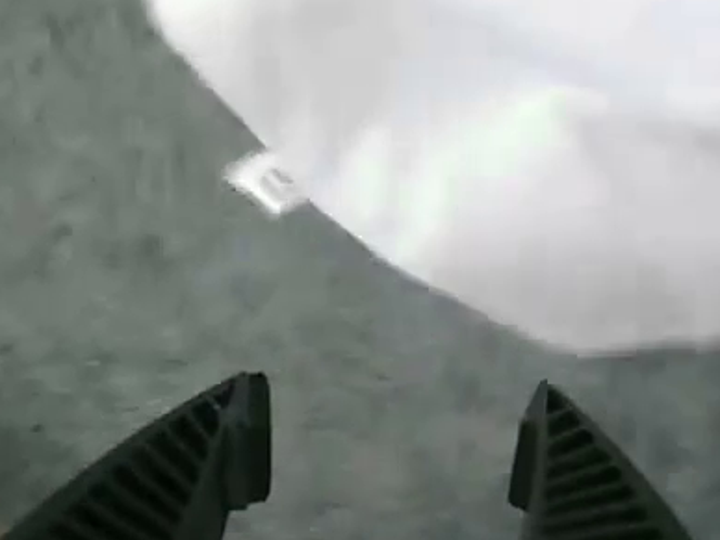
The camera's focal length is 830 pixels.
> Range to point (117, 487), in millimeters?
Estimated at 101 millimeters.
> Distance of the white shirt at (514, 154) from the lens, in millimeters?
Roughly 165 millimeters from the viewpoint.
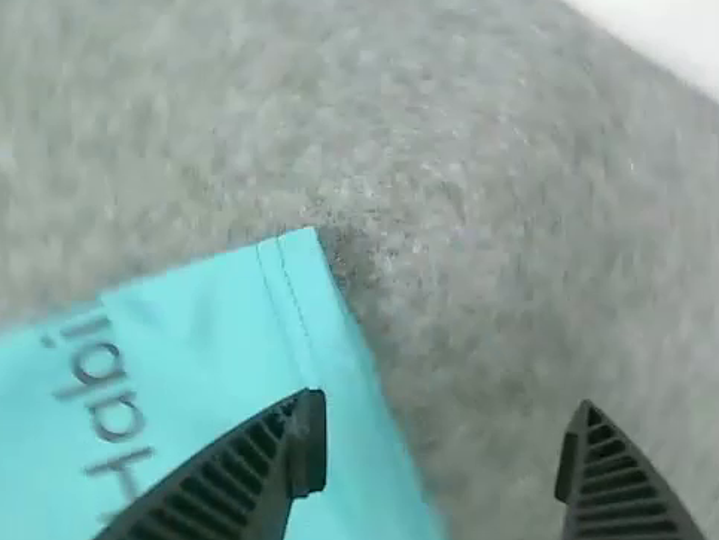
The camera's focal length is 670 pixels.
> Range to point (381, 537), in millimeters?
Estimated at 206 millimeters.
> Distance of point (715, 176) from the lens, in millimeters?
Roughly 268 millimeters from the viewpoint.
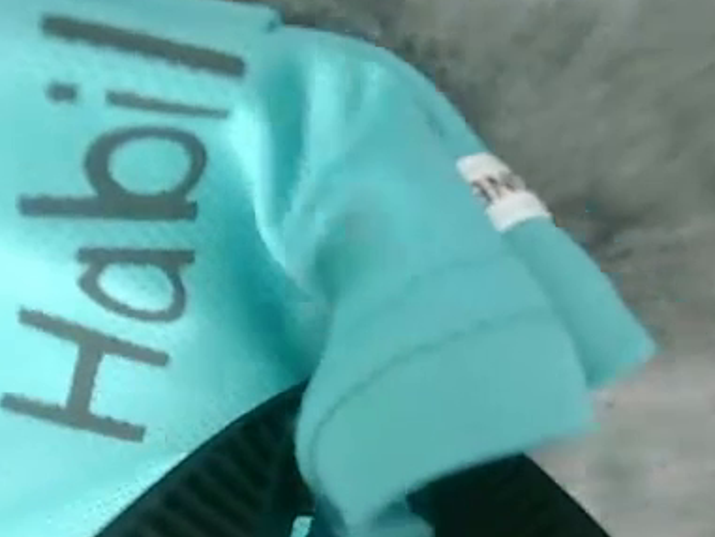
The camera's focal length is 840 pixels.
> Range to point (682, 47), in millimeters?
Estimated at 94 millimeters.
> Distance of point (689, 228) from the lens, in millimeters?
Roughly 106 millimeters from the viewpoint.
